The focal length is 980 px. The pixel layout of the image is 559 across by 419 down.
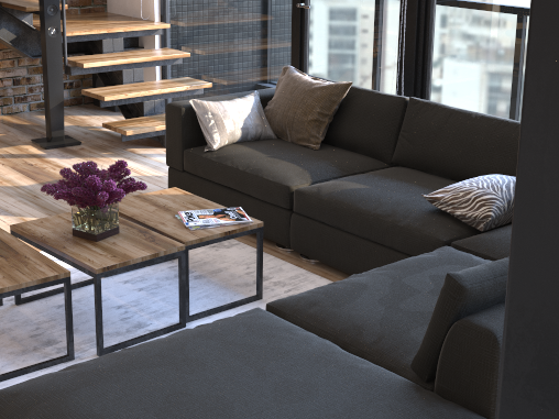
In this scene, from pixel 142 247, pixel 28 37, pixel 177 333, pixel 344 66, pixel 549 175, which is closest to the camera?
pixel 549 175

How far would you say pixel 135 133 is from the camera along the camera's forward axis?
253 inches

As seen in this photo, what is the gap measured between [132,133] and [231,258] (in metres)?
2.02

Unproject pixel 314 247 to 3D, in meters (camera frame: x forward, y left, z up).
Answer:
(4.57, -0.16, -0.18)

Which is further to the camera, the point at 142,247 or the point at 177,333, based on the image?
the point at 142,247

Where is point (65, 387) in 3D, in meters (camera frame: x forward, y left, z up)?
(2.68, 0.58, -0.48)

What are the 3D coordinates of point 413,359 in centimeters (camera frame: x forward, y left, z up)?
(290, -40, -44)

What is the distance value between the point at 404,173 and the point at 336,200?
536mm

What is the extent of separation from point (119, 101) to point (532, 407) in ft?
20.2

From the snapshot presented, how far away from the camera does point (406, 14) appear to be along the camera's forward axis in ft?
18.1

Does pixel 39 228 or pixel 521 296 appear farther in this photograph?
pixel 39 228

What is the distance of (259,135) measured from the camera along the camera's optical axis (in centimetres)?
535

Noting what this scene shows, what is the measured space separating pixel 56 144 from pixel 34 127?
2.16 ft

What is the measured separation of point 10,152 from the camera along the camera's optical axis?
6.54m

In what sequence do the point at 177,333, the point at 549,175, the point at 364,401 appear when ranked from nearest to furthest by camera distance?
1. the point at 549,175
2. the point at 364,401
3. the point at 177,333

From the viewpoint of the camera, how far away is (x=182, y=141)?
17.3 ft

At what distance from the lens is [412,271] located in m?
3.51

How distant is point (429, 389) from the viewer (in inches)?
110

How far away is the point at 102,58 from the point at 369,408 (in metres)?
4.78

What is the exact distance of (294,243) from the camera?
4.68m

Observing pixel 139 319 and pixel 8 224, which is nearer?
pixel 139 319

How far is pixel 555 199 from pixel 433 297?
265 cm

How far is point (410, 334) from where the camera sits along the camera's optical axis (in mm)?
3028
